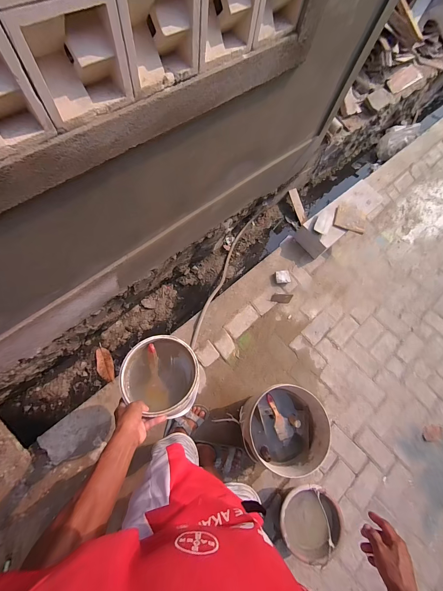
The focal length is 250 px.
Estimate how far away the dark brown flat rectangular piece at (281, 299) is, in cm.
147.9
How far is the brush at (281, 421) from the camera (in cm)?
108.6
